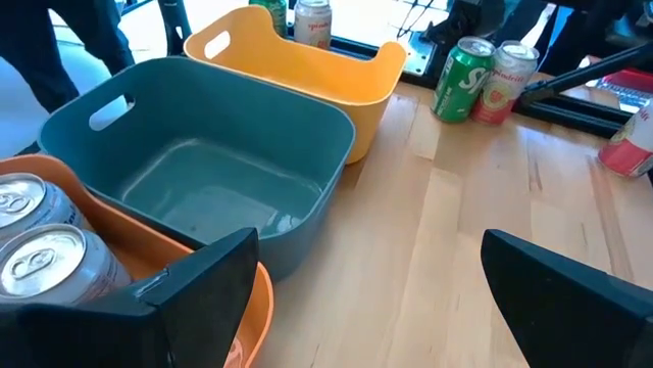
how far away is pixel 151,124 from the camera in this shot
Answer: Approx. 43.3 centimeters
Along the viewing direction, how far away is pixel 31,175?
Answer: Approx. 26.5 centimeters
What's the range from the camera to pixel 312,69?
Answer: Approx. 55.8 centimeters
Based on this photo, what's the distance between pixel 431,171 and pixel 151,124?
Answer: Approx. 39.0 centimeters
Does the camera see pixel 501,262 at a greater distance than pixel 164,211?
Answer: No
